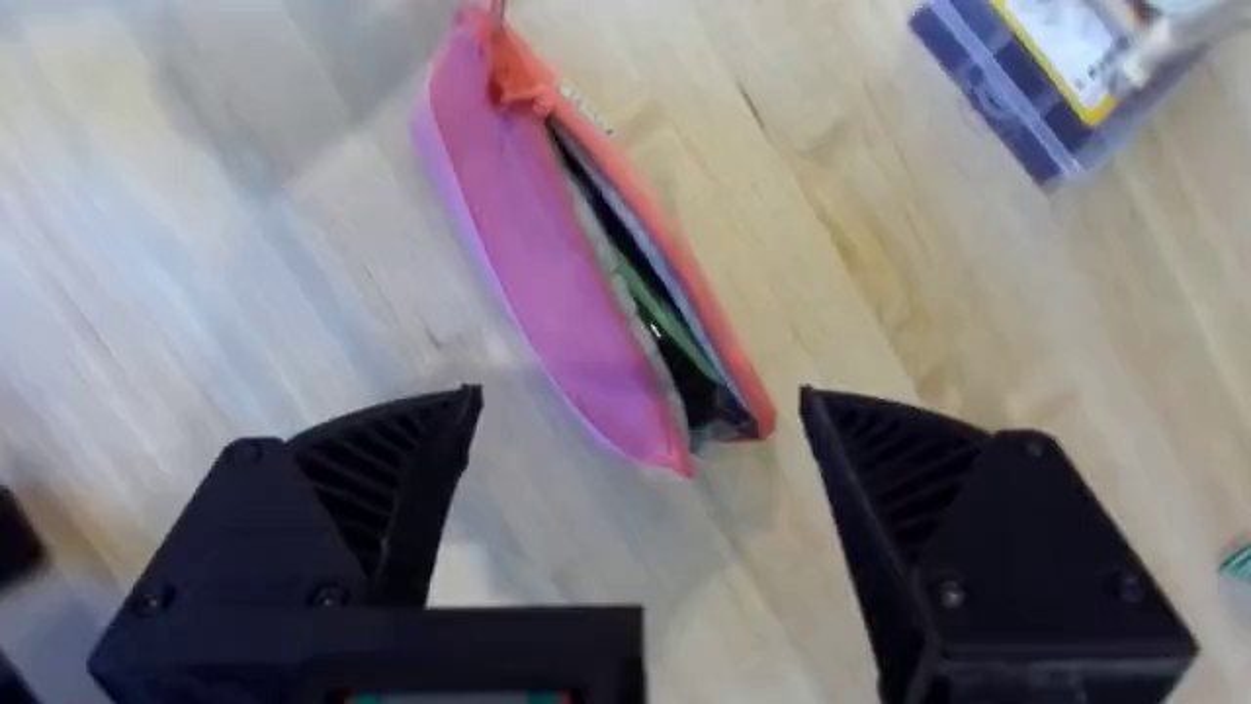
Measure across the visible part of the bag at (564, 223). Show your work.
Real size ≈ 22.0 cm
Opposite edges: (450, 36), (700, 445)
Apparent size = √((700 − 450)² + (445 − 36)²) = 479 px
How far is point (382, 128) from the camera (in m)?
0.359
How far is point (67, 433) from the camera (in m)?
0.335
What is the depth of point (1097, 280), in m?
0.434
